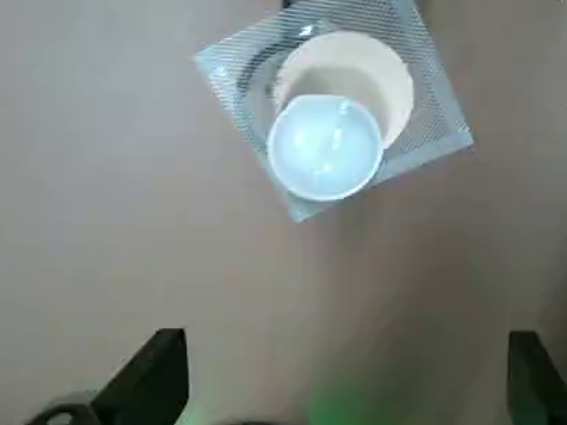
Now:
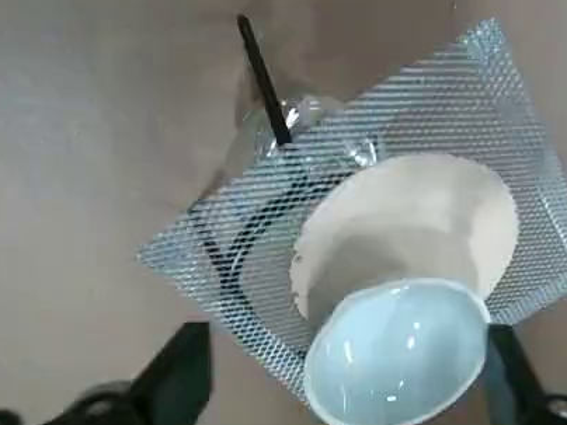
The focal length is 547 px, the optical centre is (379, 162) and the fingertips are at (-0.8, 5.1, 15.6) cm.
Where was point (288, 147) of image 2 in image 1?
[280, 14]
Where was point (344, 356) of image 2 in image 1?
[293, 138]
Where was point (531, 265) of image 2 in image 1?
[423, 126]
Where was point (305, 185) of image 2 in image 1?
[288, 38]
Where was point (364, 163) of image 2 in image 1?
[321, 31]
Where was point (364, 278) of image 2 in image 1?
[309, 92]
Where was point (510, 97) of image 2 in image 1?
[406, 10]
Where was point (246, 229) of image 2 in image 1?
[253, 60]
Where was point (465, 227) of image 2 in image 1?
[380, 88]
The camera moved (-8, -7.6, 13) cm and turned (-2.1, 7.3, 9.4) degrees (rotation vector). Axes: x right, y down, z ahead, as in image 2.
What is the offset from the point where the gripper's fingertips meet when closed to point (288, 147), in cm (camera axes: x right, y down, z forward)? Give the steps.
Match in image 1: (280, 14)
Lens distortion: small
Without the rotation = (280, 14) rotated by (2.1, -7.3, -9.4) degrees = (179, 12)
Parallax in y = 12 − 147 = -135 px
Pixels from centre = 12 − 162 = -150 px
Depth = (focal length × move down − pixels from centre × move ahead) / parallax = (547 × (-7.6) − (-150) × 13) / (-135) = (-4157.2 − (-1950)) / (-135) = -2207.2 / (-135) = 16.3 cm
Right of the camera = (x − centre x) × depth / focal length = (288 − 379) × 16.3 / 547 = -2.7 cm
Down from the camera = (y − centre y) × depth / focal length = (147 − 162) × 16.3 / 547 = -0.4 cm
From the fingertips = (right, down, depth) − fingertips = (-2.7, -0.4, 16.3) − (-0.8, 5.1, 15.6) = (-1.9, -5.5, 0.7) cm
Would the fingertips close on that exact spot? no
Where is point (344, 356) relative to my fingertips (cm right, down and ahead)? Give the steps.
Match in image 1: (293, 138)
Lens distortion: small
Without the rotation = (293, 138) rotated by (2.1, -7.3, -9.4) degrees = (215, 138)
Parallax in y = 138 − 356 = -218 px
Pixels from centre = 138 − 162 = -24 px
Depth = (focal length × move down − pixels from centre × move ahead) / parallax = (547 × (-7.6) − (-24) × 13) / (-218) = (-4157.2 − (-312)) / (-218) = -3845.2 / (-218) = 17.6 cm
Right of the camera = (x − centre x) × depth / focal length = (344 − 379) × 17.6 / 547 = -1.1 cm
Down from the camera = (y − centre y) × depth / focal length = (356 − 162) × 17.6 / 547 = 6.2 cm
From the fingertips = (right, down, depth) − fingertips = (-1.1, 6.2, 17.6) − (-0.8, 5.1, 15.6) = (-0.3, 1.1, 2.0) cm
Would the fingertips close on that exact spot? no
